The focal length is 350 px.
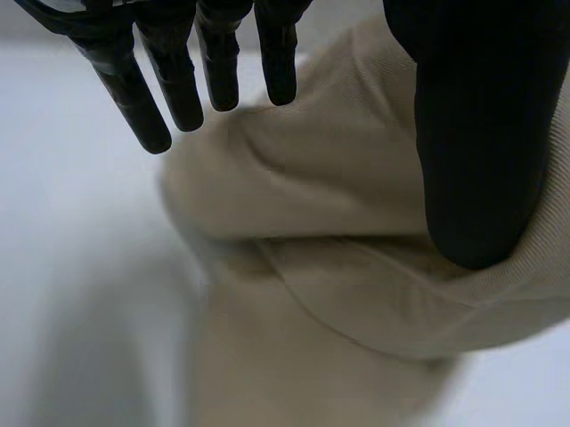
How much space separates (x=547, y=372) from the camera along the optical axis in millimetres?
437

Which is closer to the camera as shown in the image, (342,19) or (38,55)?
(38,55)

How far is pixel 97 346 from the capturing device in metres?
0.29

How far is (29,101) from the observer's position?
0.46m

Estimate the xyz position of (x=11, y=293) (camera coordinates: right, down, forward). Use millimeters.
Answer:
(-235, 66, 297)

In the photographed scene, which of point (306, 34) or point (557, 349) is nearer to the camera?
point (557, 349)

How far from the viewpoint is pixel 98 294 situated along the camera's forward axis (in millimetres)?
321

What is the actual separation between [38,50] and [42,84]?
0.14 m

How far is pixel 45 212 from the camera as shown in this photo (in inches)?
14.15

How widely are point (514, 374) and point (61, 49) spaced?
2.755ft

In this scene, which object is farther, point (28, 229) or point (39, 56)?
point (39, 56)

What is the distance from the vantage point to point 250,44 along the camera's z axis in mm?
790

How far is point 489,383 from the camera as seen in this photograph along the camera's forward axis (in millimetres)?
394

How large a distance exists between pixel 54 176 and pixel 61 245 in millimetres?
100

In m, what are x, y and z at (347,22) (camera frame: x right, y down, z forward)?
(0.158, -0.495, 0.885)

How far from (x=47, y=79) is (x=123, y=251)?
330 millimetres

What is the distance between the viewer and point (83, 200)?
0.38m

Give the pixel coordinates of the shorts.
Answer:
(338,177)
